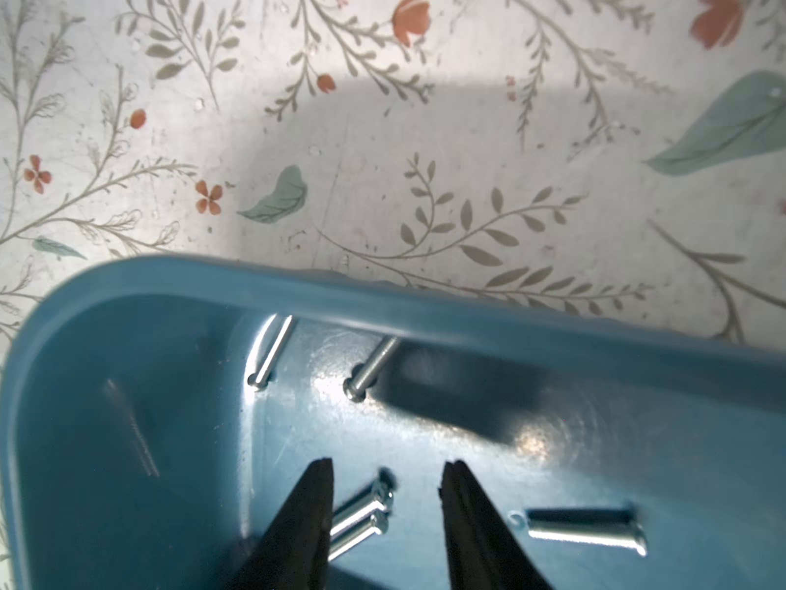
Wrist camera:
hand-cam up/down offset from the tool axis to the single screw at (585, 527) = down: 2.5 cm
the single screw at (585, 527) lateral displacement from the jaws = right: 6.2 cm
